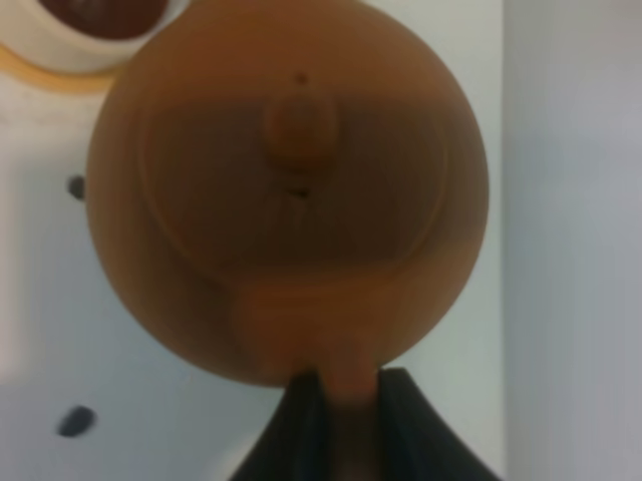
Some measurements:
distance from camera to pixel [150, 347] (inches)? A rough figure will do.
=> 9
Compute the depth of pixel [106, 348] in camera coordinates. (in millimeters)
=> 216
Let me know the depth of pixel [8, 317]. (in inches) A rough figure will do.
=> 8
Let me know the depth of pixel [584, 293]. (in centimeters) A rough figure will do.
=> 39
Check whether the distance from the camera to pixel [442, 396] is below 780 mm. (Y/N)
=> Y
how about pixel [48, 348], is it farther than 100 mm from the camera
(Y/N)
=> Y
